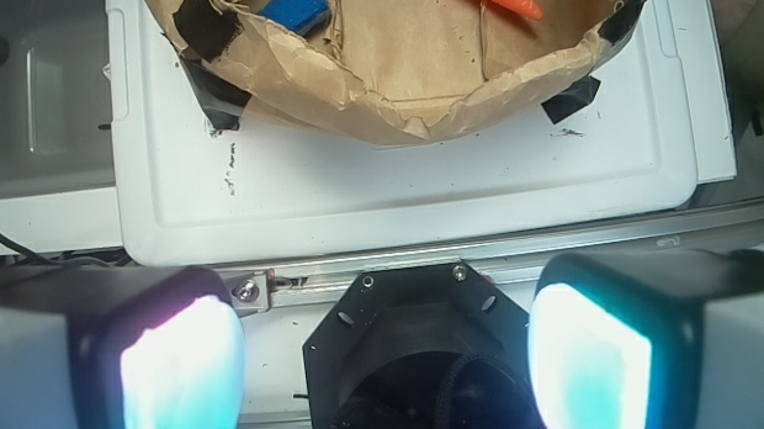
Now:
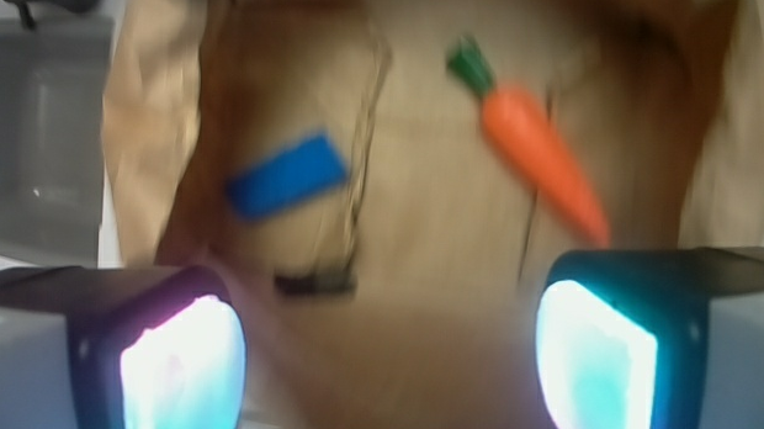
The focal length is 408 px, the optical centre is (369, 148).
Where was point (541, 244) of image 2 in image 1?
[493, 45]
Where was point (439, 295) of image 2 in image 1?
[422, 105]
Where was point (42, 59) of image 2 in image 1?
[40, 4]
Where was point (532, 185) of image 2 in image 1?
[476, 2]
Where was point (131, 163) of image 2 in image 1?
out of view
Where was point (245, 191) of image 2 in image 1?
hidden
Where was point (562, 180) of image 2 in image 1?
out of view
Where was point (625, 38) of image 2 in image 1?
out of view
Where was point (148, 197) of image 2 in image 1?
out of view
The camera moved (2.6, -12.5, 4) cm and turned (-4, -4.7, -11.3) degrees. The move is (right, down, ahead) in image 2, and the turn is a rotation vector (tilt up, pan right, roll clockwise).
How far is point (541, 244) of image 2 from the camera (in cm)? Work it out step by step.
In image 1: (493, 45)
Lens distortion: small
With the camera's turn undone = (493, 45) rotated by (4, 4.7, 11.3) degrees = (555, 42)
Shift in y = 42 - 244 = -202 px
Pixels from centre = 42 - 148 = -106 px
Depth = (focal length * move down - pixels from centre * move ahead) / shift = (408 * (-12.5) - (-106) * 4) / (-202) = (-5100 - (-424)) / (-202) = -4676 / (-202) = 23.1 cm
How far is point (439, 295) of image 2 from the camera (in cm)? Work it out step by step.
In image 1: (422, 105)
Lens distortion: small
With the camera's turn undone = (422, 105) rotated by (4, 4.7, 11.3) degrees = (467, 90)
Shift in y = 90 - 295 = -205 px
Pixels from centre = 90 - 148 = -58 px
Depth = (focal length * move down - pixels from centre * move ahead) / shift = (408 * (-12.5) - (-58) * 4) / (-205) = (-5100 - (-232)) / (-205) = -4868 / (-205) = 23.7 cm
